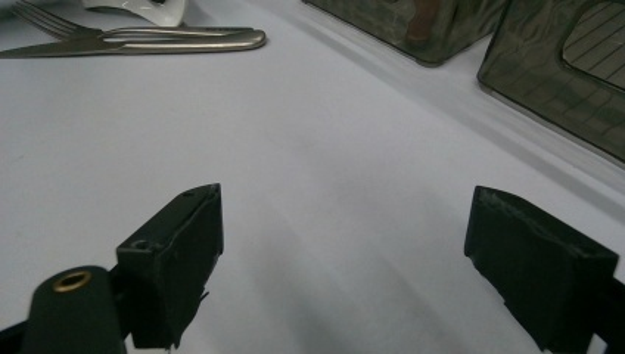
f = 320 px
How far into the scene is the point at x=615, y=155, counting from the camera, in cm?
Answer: 15.0 cm, roughly.
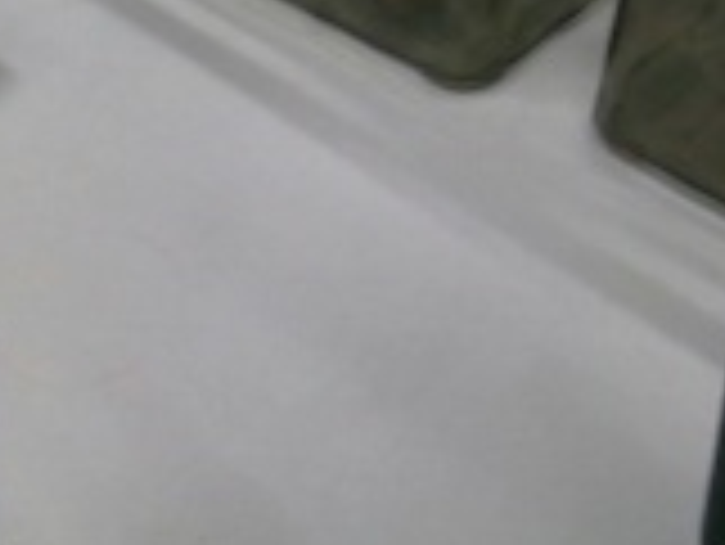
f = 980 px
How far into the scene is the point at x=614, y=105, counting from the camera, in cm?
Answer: 20.1 cm, roughly.
